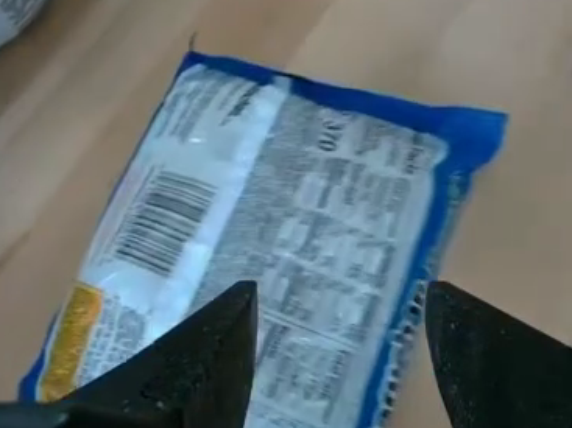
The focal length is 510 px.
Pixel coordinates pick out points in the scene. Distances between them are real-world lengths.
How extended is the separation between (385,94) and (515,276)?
0.085 metres

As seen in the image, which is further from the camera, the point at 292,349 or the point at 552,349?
the point at 292,349

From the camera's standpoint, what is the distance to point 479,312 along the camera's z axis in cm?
8.7

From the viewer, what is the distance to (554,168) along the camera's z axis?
184mm

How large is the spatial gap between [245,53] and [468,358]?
169mm

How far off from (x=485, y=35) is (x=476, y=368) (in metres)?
0.165

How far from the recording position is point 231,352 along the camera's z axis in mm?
81

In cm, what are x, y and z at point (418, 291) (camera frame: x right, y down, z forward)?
(4.2, 2.5, 15.9)

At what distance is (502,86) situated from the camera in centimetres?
19.6

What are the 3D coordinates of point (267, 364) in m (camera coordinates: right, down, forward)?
(-0.005, 0.045, 0.150)

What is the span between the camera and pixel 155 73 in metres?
0.219

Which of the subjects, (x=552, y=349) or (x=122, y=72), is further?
(x=122, y=72)

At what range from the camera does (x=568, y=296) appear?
6.73 inches

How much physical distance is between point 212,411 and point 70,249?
5.84 inches

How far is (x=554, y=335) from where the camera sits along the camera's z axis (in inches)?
6.61

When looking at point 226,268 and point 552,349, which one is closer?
point 552,349

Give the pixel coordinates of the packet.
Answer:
(289, 207)

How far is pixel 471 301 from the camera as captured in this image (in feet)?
0.305
